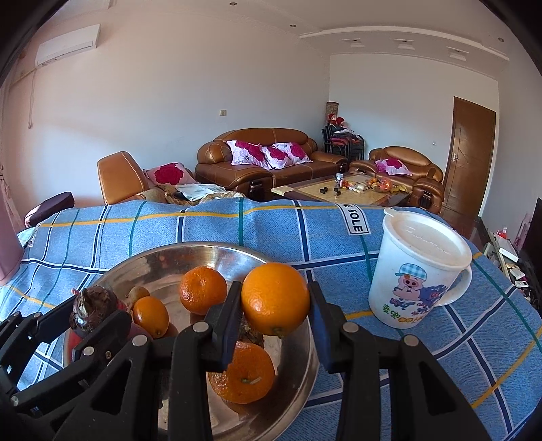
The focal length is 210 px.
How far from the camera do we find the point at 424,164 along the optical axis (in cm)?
262.1

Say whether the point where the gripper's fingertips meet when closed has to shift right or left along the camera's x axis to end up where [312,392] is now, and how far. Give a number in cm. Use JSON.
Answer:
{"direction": "right", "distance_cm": 2.9}

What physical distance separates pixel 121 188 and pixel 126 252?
100.8 cm

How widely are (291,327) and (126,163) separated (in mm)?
1408

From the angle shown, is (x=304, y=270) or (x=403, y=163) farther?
(x=403, y=163)

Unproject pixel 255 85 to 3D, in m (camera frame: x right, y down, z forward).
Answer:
(-0.270, -2.207, 2.524)

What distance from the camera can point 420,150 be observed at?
2828 mm

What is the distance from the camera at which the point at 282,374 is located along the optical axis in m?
0.130

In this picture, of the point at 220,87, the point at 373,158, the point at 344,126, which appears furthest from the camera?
the point at 344,126

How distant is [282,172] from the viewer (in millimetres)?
2290

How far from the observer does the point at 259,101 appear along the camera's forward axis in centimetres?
270.7

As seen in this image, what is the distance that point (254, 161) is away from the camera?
222.2 centimetres

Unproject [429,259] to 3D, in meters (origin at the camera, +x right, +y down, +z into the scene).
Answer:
(0.117, 0.019, 0.123)

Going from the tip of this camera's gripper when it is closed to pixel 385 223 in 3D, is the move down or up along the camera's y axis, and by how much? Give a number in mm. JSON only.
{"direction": "up", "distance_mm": 46}

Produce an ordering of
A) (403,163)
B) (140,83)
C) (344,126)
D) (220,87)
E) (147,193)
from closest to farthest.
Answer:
1. (147,193)
2. (140,83)
3. (220,87)
4. (403,163)
5. (344,126)

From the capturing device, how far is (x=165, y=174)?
65.58 inches

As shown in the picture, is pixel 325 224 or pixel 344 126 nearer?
pixel 325 224

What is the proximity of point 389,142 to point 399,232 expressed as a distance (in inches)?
159.55

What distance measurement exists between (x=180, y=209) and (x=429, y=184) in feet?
10.274

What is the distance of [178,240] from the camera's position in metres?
0.243

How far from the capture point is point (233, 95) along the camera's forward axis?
2.385m

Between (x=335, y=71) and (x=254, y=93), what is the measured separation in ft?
7.371

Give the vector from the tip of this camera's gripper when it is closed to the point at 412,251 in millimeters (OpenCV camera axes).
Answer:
(105, -23, 4)

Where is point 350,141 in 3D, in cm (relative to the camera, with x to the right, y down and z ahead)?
(138.3, -164.9, 328.1)

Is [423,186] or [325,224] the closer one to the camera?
[325,224]

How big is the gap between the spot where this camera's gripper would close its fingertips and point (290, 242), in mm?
130

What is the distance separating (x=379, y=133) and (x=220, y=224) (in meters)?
4.128
